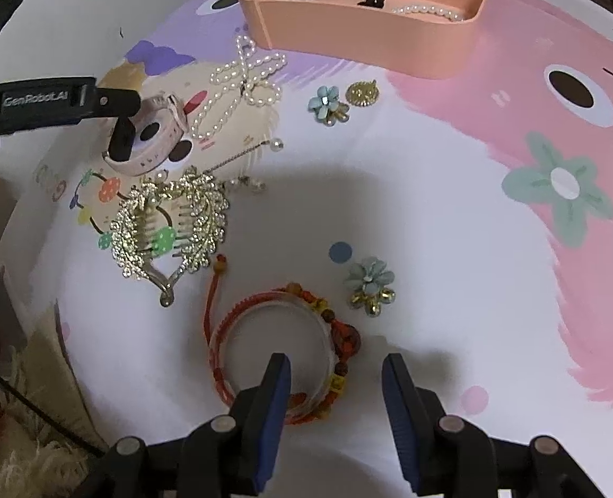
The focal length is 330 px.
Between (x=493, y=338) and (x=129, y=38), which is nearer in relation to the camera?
(x=493, y=338)

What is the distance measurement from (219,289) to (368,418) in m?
0.092

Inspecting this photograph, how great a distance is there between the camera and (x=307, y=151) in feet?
0.569

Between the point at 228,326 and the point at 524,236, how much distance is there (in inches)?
5.90

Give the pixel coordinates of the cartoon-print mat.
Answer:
(494, 256)

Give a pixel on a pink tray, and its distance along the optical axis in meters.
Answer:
(366,40), 0.174 meters

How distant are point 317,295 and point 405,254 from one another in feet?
0.144

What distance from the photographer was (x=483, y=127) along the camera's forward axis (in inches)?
6.29

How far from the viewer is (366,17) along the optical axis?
0.156 meters

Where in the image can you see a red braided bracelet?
(276,352)

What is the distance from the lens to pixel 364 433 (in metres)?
0.119

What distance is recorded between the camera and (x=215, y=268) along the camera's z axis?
15.7 cm

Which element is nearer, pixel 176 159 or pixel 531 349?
pixel 531 349

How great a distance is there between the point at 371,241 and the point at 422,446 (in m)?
0.098

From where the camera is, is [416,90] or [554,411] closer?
[554,411]

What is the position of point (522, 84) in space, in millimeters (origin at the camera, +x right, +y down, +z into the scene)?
(145, -120, 168)

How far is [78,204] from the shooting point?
0.205m

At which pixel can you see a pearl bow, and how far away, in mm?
(242, 82), 207 mm

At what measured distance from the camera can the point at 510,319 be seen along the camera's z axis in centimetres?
12.2

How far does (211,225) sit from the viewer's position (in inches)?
6.62

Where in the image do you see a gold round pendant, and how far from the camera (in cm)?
(361, 92), 17.9 cm

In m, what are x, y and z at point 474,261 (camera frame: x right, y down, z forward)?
(0.077, 0.005, 0.135)

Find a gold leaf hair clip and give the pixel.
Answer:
(169, 226)
